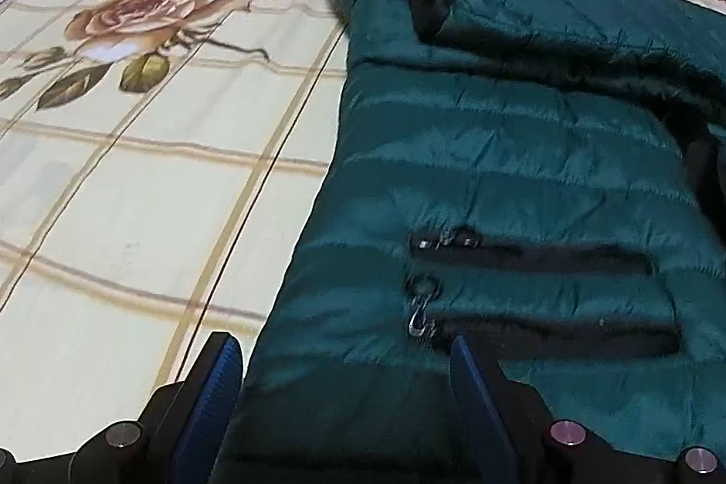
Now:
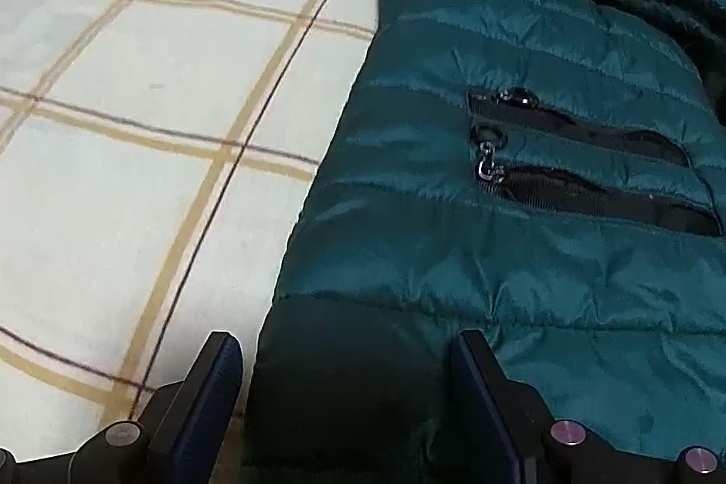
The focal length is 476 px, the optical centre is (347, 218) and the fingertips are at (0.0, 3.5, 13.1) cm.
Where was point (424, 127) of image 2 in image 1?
[358, 288]
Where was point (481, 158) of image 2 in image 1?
[413, 313]
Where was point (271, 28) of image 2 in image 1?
[234, 174]
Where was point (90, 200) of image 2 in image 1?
[78, 359]
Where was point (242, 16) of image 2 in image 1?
[207, 162]
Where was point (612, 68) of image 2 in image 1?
[573, 174]
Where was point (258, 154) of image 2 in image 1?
[217, 314]
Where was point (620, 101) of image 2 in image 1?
[579, 214]
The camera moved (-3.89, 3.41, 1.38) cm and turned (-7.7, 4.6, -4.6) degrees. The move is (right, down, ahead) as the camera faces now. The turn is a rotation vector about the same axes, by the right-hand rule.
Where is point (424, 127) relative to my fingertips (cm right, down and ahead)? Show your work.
Same point in image 1: (358, 288)
Lens distortion: small
Corrected for the turn = (358, 288) rotated by (7.7, -4.6, 4.6) degrees = (317, 223)
Disparity in x = 317 - 424 = -107 px
Pixels from centre = 317 - 347 = -30 px
Depth = (focal length × move right - pixels from centre × move ahead) / disparity = (476 × (-3.89) - (-30) × 1.38) / (-107) = (-1851.64 - (-41.4)) / (-107) = -1810.24 / (-107) = 16.9 cm
Right of the camera = (x - centre x) × depth / focal length = (424 - 347) × 16.9 / 476 = 2.7 cm
Down from the camera = (y - centre y) × depth / focal length = (127 - 218) × 16.9 / 476 = -3.2 cm
Offset = (right, down, depth) - fingertips = (2.7, -3.2, 16.9) - (0.0, 3.5, 13.1) = (2.7, -6.7, 3.8) cm
Would the fingertips close on that exact spot? no
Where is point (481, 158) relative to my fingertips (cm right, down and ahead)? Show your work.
Same point in image 1: (413, 313)
Lens distortion: small
Corrected for the turn = (413, 313) rotated by (7.7, -4.6, 4.6) degrees = (368, 251)
Disparity in x = 368 - 481 = -113 px
Pixels from centre = 368 - 347 = 21 px
Depth = (focal length × move right - pixels from centre × move ahead) / disparity = (476 × (-3.89) - 21 × 1.38) / (-113) = (-1851.64 - 28.98) / (-113) = -1880.62 / (-113) = 16.6 cm
Right of the camera ≈ 4.8 cm
Down from the camera ≈ -2.2 cm
Offset = (right, down, depth) - fingertips = (4.8, -2.2, 16.6) - (0.0, 3.5, 13.1) = (4.8, -5.7, 3.5) cm
Would the fingertips close on that exact spot? no
